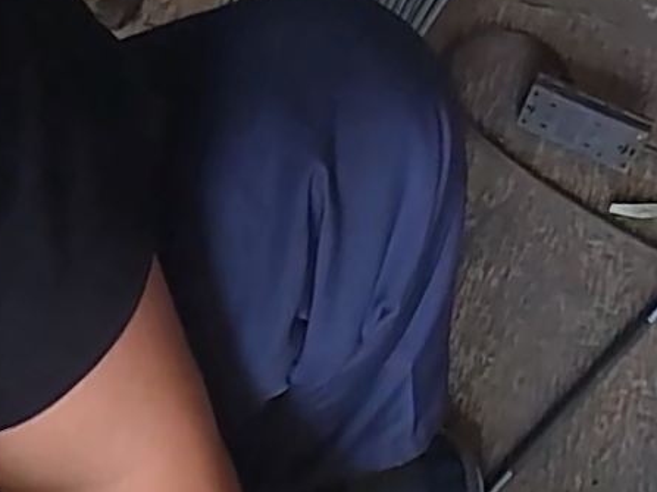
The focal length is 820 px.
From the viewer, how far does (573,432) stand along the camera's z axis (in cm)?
75.4

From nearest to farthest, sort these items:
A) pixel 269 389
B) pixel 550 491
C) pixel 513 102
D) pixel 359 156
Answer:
pixel 359 156 < pixel 269 389 < pixel 550 491 < pixel 513 102

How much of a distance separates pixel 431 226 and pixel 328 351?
0.246ft

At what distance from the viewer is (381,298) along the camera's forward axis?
0.371 metres

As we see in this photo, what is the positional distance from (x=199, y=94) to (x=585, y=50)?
80.0 centimetres

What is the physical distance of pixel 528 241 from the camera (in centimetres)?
85.0

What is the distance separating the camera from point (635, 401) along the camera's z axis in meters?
0.771

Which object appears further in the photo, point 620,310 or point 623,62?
point 623,62

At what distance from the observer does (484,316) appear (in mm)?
814

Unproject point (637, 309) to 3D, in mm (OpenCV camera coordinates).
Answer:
(305, 62, 815)

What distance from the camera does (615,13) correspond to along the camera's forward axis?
1016 mm

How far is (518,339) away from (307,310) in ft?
1.618

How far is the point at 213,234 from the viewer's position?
326 mm

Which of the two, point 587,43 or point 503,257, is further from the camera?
point 587,43

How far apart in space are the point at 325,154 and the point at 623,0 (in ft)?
2.747

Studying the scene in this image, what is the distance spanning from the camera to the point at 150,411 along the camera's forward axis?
0.947 feet

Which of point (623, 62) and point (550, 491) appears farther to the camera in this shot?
point (623, 62)

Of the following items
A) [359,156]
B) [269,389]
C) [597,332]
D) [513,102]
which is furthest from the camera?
[513,102]

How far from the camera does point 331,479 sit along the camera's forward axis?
59.5 cm

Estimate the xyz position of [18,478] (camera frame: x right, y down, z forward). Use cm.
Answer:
(-10.8, 8.1, 28.7)

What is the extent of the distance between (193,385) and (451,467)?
43.4 centimetres

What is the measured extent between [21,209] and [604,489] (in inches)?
25.56

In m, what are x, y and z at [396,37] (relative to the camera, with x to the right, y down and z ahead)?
(0.031, -0.095, 0.368)
